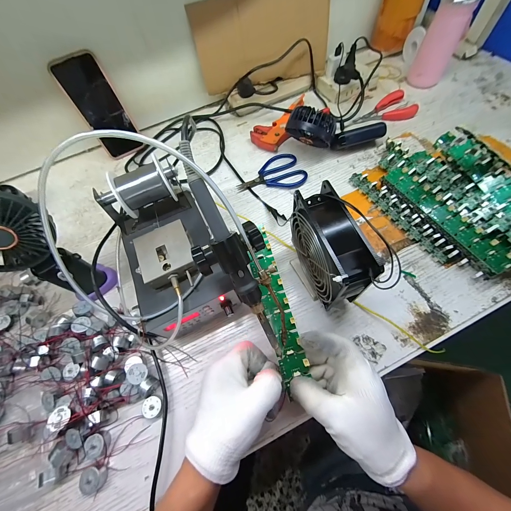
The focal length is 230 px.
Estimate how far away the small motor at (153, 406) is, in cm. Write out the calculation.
Edge pixels: (151, 395), (151, 419)
Real size ≈ 2.9 cm
Apparent size = 419 − 395 = 24 px
Depth = focal length × real size / apparent size = 230 × 2.9 / 24 = 27.8 cm
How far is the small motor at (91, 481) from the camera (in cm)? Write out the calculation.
Edge pixels: (91, 466), (91, 495)
Real size ≈ 3.3 cm
Apparent size = 495 − 466 = 29 px
Depth = focal length × real size / apparent size = 230 × 3.3 / 29 = 26.2 cm
